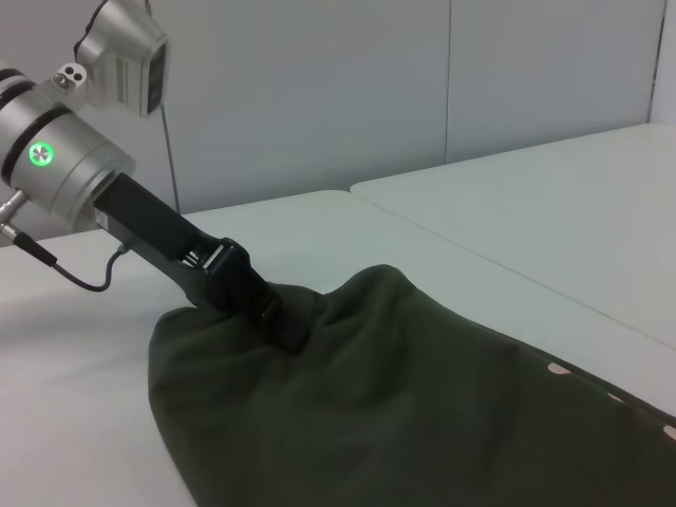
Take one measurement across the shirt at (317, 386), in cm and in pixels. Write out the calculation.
Physical size ~ 28.0 cm
Opposite edges: (149, 386), (598, 386)
Apparent size = 598 - 149 = 449 px
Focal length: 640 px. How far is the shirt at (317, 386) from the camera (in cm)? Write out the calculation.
Distance from the camera = focal length * physical size / apparent size = 640 * 28.0 / 449 = 39.9 cm
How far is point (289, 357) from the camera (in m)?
0.434
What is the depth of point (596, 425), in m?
0.361
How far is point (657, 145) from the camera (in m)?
0.958
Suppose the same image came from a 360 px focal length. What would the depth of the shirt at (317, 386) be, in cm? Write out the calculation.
Distance from the camera = focal length * physical size / apparent size = 360 * 28.0 / 449 = 22.4 cm
